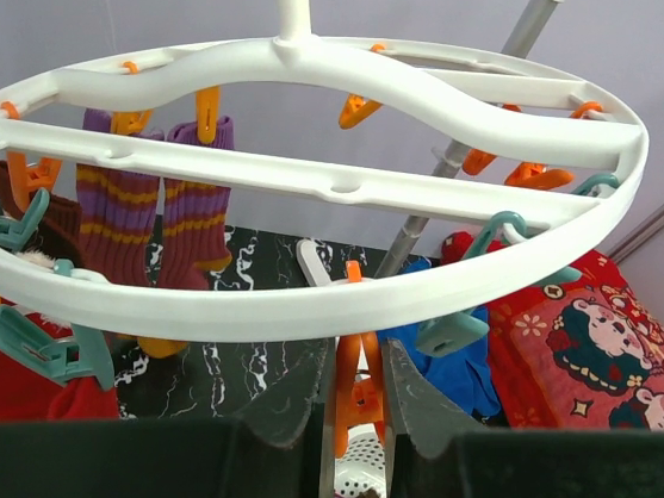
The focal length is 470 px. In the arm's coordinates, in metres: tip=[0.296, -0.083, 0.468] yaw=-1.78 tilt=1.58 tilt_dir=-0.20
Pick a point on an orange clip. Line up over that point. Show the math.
Orange clip: pixel (19, 172)
Going straight down, the gripper lands at: (364, 346)
Error right in the picture ≈ -0.151 m
Error up in the picture ≈ 0.100 m
Picture right, in the arm's axes = (cos(yaw), sin(yaw)) = (cos(-1.78), sin(-1.78)) = (-0.208, -0.978)
Picture up, in the arm's axes = (-sin(yaw), cos(yaw)) = (0.978, -0.208)
Move = error right × picture right + error up × picture up = -0.151 × (-0.208, -0.978) + 0.100 × (0.978, -0.208) = (0.129, 0.127) m
Goal = tip + move = (0.296, -0.083) + (0.129, 0.127) = (0.425, 0.044) m
Distance to move = √(0.129² + 0.127²) = 0.181 m
Lined up before moving (within 0.02 m)? 0.181 ≥ 0.02, so no
